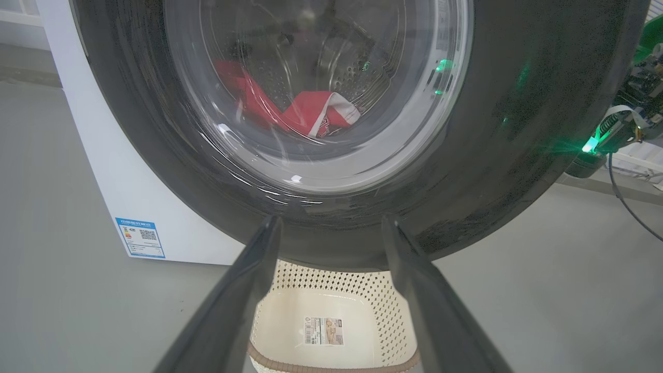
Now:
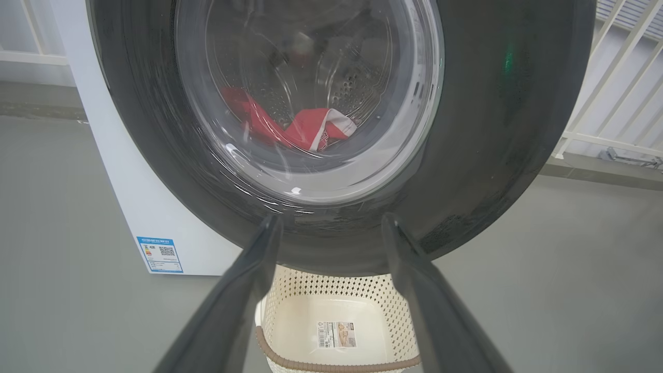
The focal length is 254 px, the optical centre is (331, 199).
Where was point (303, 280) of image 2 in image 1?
[293, 272]
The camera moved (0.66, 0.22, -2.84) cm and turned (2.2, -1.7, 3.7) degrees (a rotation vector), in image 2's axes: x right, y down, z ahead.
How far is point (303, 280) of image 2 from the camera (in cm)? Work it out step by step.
In image 1: (293, 272)
Lens distortion: small
Corrected for the turn = (293, 272) rotated by (-2.2, 1.7, -3.7) degrees = (305, 284)
Disparity in y = 284 − 280 = 4 px, too small to triangulate
Depth by eye ≈ 58.8 cm
